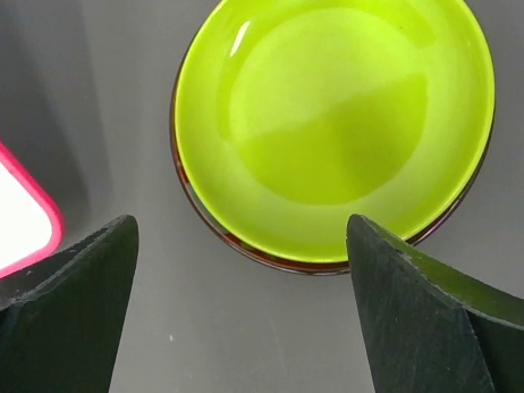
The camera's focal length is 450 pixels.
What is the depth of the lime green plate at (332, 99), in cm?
21.0
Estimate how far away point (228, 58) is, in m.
0.235
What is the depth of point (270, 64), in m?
0.232
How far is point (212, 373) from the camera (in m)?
0.237
